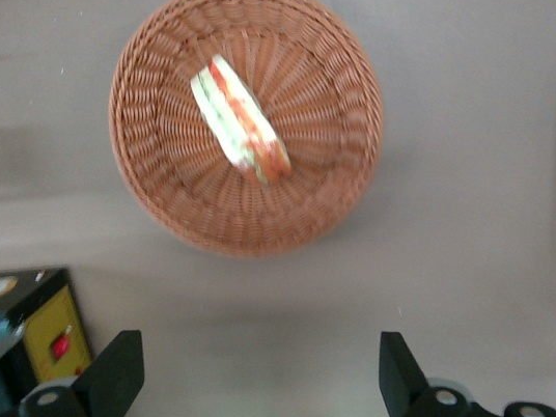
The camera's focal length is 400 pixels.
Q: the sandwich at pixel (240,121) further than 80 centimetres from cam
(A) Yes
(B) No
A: (B)
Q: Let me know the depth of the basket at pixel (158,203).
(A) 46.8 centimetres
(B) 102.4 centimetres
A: (A)
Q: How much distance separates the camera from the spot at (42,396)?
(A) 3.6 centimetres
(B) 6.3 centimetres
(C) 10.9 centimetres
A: (C)
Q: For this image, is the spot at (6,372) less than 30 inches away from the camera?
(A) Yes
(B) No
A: (A)
